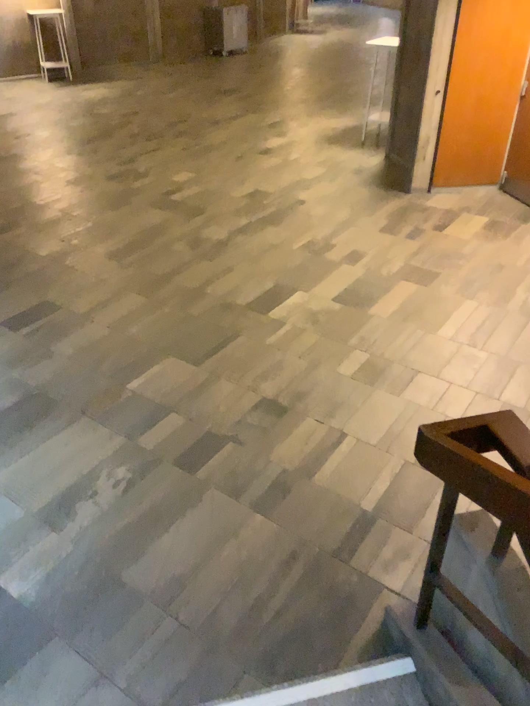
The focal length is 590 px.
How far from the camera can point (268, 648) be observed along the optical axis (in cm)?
217

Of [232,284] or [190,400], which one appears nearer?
[190,400]

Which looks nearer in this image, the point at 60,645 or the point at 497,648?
the point at 497,648

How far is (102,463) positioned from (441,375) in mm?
2036

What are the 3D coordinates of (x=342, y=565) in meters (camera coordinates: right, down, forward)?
(0.33, 0.93, 2.47)

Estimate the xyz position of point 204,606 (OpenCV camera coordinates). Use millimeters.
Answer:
(-235, 1032, 2309)

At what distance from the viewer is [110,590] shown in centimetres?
237

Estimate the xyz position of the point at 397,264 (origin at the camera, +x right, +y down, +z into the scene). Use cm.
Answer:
(109, -66, 478)

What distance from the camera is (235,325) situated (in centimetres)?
403

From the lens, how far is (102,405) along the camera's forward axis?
333cm

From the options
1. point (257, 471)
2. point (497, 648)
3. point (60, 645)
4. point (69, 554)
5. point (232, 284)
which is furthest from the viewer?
point (232, 284)

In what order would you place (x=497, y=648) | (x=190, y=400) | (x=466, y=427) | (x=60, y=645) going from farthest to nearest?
(x=190, y=400) > (x=60, y=645) > (x=466, y=427) > (x=497, y=648)

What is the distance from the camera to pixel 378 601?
2.33 meters

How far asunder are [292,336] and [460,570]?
7.08 ft

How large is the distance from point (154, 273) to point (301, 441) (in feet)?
7.19

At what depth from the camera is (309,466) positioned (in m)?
2.94

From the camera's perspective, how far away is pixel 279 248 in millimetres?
4965

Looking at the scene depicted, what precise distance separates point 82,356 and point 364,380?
178cm

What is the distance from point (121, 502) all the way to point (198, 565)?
0.52 metres

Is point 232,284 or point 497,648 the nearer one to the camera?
point 497,648

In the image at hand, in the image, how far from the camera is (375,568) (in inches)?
96.8

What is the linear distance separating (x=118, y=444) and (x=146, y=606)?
0.96 meters

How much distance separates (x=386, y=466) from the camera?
293cm
